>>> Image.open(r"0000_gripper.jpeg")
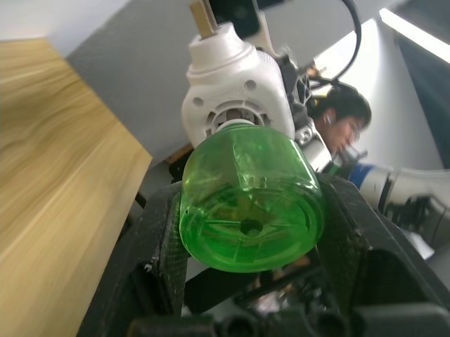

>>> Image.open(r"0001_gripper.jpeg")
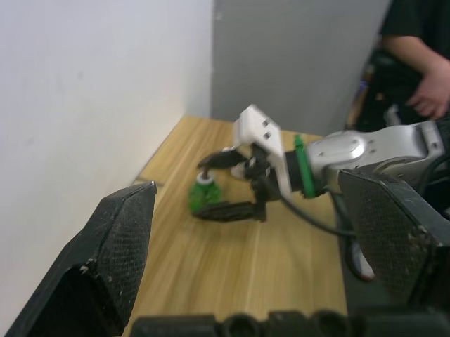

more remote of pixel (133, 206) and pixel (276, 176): pixel (276, 176)
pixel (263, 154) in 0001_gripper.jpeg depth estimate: 0.296 m
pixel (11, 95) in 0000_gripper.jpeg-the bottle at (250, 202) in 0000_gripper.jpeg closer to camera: the bottle at (250, 202) in 0000_gripper.jpeg
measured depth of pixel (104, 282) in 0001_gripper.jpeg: 0.063 m
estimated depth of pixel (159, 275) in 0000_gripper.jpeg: 0.060 m
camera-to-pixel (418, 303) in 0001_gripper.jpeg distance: 0.063 m
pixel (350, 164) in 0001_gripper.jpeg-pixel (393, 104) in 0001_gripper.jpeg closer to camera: pixel (350, 164) in 0001_gripper.jpeg
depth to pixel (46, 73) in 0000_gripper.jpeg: 0.491 m
